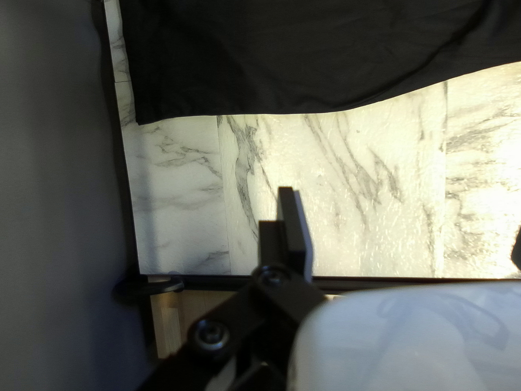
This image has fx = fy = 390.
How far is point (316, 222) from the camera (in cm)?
56.9
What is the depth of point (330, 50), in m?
0.514
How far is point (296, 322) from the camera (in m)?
0.087
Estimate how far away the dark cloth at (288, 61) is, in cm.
51.4
